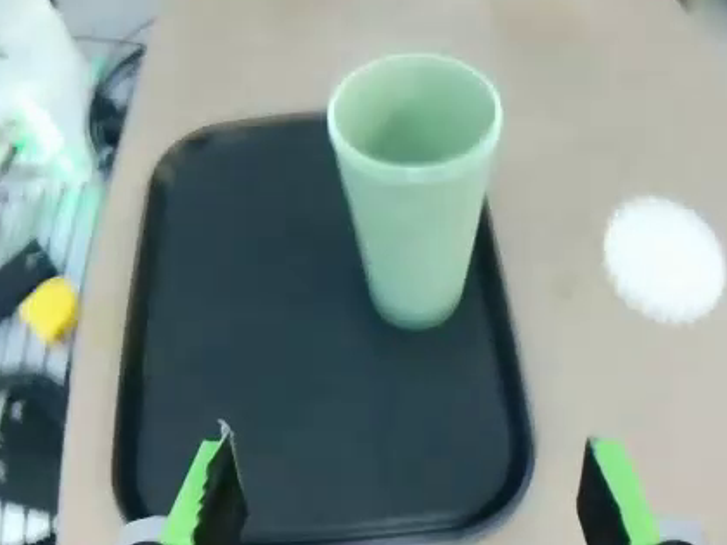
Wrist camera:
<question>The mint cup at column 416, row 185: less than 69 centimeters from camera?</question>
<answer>Yes.</answer>
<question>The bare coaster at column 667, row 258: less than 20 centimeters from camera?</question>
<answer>No.</answer>
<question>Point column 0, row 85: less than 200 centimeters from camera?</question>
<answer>Yes.</answer>
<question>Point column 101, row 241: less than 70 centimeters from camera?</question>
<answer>Yes.</answer>
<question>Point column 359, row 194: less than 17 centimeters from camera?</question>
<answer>No.</answer>
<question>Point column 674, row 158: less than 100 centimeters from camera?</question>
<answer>Yes.</answer>
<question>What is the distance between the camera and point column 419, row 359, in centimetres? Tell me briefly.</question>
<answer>Point column 419, row 359 has a depth from the camera of 40.3 centimeters.</answer>
